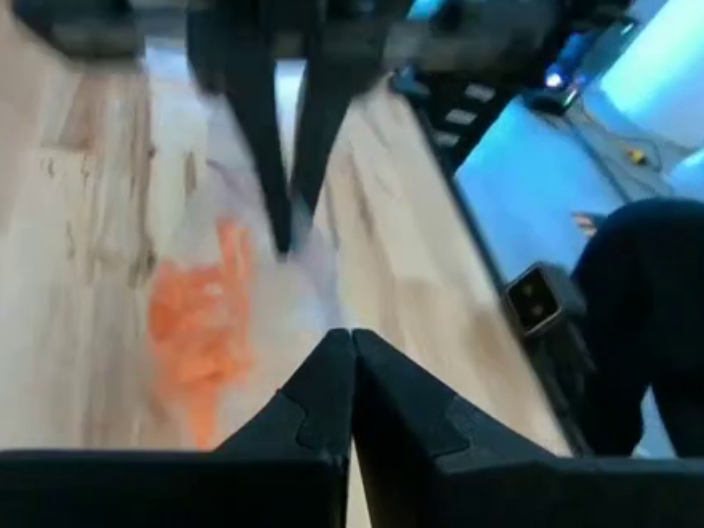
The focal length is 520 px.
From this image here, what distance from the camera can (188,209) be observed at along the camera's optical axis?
36.0 centimetres

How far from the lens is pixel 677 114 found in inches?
119.03

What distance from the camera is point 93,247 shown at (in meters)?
0.308

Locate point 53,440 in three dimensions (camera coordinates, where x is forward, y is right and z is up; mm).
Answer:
(233, -142, -84)

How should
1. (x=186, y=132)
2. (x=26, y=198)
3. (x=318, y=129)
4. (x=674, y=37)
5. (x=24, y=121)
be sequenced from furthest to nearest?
(x=674, y=37)
(x=186, y=132)
(x=24, y=121)
(x=26, y=198)
(x=318, y=129)

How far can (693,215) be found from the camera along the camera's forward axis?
0.721 metres

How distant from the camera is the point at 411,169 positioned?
51.5cm

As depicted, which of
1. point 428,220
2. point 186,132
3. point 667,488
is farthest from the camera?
point 428,220

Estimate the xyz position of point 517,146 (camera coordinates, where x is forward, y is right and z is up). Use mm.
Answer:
(2303, 702, 504)

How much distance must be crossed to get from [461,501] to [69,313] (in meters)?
0.279

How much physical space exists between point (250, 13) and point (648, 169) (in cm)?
299.1

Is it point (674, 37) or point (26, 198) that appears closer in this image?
point (26, 198)

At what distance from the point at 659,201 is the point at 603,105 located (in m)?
2.671

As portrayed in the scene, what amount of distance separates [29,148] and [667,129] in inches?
135.88

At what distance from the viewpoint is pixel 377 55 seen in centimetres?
18.1

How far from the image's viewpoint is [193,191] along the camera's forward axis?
0.374 meters

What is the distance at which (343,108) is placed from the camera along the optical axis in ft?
0.609

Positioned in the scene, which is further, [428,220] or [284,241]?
[428,220]

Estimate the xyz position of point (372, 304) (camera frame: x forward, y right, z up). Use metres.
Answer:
(0.378, 0.014, -0.029)

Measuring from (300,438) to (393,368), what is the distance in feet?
0.089

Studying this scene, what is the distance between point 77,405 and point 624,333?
72.6cm

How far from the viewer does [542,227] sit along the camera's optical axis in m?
1.952

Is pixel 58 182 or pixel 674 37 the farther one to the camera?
pixel 674 37
